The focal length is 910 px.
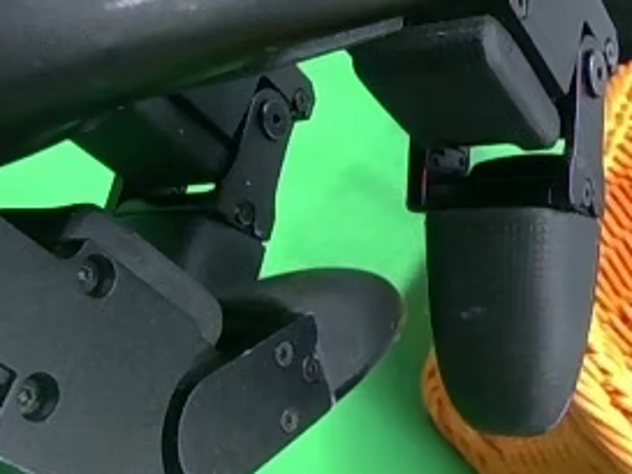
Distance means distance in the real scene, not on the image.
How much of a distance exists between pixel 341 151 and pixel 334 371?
0.739 ft

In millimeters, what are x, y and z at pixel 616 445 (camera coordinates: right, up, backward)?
(82, -57, -237)

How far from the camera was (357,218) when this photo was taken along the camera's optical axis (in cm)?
33.3

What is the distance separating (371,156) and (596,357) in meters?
0.143

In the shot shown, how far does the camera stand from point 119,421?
9.1 centimetres

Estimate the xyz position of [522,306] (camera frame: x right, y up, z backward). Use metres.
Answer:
(0.028, -0.010, -0.123)

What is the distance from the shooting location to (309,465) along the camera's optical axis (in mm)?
270

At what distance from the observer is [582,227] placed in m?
0.127

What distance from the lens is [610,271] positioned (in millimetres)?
400

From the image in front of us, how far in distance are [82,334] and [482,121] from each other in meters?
0.063

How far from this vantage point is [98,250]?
0.090 m

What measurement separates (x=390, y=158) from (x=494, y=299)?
9.43 inches

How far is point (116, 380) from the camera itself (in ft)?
0.297

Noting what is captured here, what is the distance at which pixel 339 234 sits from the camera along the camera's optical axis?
1.059 feet

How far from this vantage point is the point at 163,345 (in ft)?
0.314

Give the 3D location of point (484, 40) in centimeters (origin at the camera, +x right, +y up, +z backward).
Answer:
(2.1, 2.5, -11.2)
